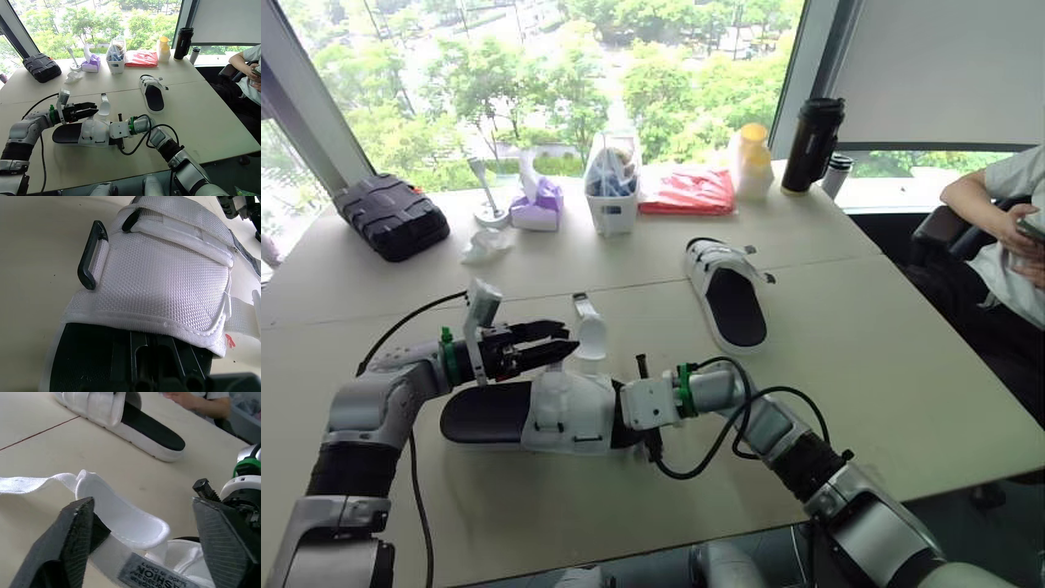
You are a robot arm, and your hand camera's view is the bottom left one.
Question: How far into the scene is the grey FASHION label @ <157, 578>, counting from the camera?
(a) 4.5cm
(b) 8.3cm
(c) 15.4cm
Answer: b

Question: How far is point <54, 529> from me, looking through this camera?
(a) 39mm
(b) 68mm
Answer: b

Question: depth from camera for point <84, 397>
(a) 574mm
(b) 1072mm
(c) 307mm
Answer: c

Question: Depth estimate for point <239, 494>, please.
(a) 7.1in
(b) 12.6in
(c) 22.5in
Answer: a

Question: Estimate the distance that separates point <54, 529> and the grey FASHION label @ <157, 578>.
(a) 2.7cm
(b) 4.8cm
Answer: b

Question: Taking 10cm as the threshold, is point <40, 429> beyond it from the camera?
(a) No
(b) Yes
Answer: b

